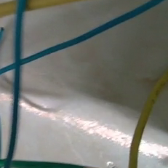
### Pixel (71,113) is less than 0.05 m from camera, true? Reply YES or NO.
NO

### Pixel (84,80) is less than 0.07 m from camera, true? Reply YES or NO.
NO

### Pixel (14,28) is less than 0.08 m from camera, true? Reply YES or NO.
NO

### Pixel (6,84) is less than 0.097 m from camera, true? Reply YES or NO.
NO

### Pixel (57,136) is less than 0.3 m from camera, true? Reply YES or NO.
YES

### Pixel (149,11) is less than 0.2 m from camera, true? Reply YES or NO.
YES

